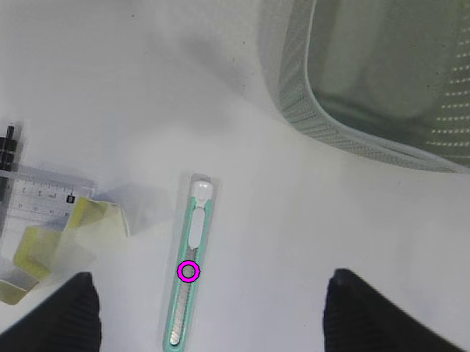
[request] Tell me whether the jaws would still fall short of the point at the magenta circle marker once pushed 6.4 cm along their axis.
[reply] Yes.
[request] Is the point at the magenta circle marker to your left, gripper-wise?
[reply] Yes.
